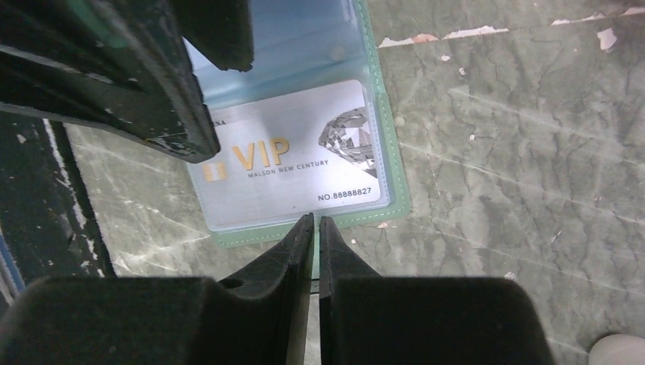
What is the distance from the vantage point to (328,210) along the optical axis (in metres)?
0.155

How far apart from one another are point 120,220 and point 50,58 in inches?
5.77

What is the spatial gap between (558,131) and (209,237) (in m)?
0.178

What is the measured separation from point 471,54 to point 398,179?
6.1 cm

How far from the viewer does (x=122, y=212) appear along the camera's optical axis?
0.185 metres

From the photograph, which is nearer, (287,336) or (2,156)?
(287,336)

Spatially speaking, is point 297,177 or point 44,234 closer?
point 297,177

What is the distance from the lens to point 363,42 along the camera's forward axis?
0.135 m

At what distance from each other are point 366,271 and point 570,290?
0.459 ft

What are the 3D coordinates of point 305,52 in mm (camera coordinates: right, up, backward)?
(-10, 54, -138)

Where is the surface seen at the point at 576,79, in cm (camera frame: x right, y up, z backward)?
(10.1, 4.1, -13.3)

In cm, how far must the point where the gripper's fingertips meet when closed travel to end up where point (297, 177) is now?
2.2

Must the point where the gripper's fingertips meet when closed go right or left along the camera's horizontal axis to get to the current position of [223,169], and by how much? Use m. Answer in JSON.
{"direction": "left", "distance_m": 0.044}

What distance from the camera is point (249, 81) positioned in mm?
145

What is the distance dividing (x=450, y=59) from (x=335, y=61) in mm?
48

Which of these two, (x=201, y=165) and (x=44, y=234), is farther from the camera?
(x=44, y=234)

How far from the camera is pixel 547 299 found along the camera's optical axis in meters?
0.165

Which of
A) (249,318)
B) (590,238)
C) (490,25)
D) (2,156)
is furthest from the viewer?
(2,156)

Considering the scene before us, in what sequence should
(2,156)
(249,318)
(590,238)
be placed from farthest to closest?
(2,156) → (590,238) → (249,318)

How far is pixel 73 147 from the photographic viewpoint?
0.579 ft

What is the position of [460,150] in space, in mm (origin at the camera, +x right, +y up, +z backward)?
(60, 14, -149)

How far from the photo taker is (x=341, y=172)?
149 mm

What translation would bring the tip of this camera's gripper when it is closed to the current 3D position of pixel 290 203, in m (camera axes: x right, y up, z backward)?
(-0.012, 0.008, -0.008)

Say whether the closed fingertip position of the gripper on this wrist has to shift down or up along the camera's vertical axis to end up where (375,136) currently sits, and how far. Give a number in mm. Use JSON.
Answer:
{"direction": "up", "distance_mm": 38}

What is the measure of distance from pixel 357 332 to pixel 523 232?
0.511 ft

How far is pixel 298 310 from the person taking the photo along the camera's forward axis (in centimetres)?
8.2

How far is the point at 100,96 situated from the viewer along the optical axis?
79mm
